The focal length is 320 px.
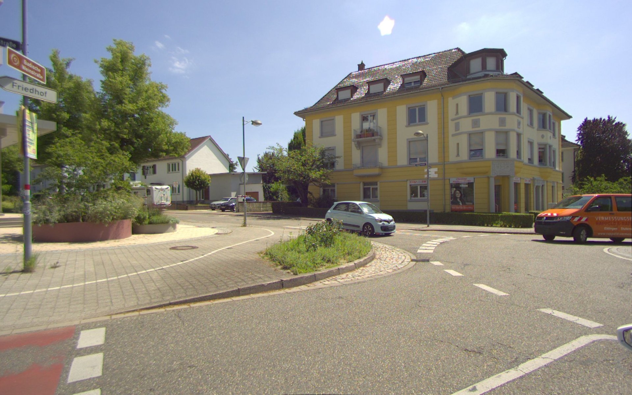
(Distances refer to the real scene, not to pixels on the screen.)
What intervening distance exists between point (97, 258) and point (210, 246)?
110 inches

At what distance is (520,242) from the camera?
11.6m

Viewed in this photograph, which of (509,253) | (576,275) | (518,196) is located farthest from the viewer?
(518,196)

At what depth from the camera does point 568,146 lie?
47181 mm

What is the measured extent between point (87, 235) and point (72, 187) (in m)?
1.89

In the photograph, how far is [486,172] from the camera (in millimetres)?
25939

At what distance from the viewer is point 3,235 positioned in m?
10.0

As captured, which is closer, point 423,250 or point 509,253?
point 509,253

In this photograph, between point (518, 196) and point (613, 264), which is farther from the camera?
point (518, 196)

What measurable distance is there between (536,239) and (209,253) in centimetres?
1231

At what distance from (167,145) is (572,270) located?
25524 millimetres

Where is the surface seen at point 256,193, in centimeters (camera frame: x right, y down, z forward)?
(-808, -76, 4209)

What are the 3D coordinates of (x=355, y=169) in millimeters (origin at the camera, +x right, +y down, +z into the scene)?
(3610, -2776, 31045)

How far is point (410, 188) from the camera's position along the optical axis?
34.6 meters

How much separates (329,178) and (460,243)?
22453 mm

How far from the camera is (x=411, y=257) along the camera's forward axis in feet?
30.1

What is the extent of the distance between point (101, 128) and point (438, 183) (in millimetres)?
26302

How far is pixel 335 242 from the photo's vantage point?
8.84 meters

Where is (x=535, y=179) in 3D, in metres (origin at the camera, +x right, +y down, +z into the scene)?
(21.09, -1.90, 31.43)

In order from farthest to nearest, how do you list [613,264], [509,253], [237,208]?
[237,208] > [509,253] > [613,264]

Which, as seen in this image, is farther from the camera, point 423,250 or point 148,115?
point 148,115

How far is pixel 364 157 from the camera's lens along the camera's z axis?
3186 centimetres

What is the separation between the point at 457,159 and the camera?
1062 inches
